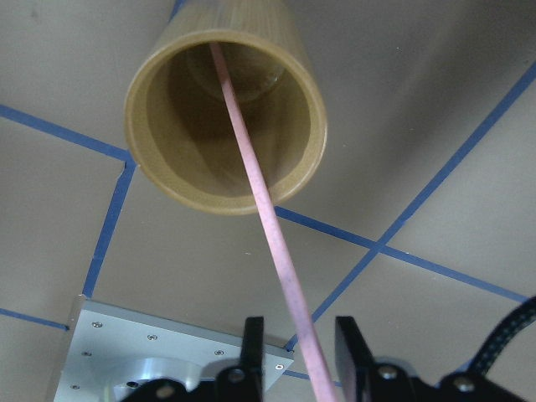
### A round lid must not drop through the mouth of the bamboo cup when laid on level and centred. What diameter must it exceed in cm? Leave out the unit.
7.4

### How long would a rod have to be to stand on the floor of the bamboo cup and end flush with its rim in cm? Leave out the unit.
11.4

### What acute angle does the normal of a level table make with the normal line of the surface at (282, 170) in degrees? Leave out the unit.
90

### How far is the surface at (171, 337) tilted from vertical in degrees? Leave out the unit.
89

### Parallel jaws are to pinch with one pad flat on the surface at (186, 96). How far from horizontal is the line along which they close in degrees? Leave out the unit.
2

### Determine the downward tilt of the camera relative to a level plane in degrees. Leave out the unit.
53

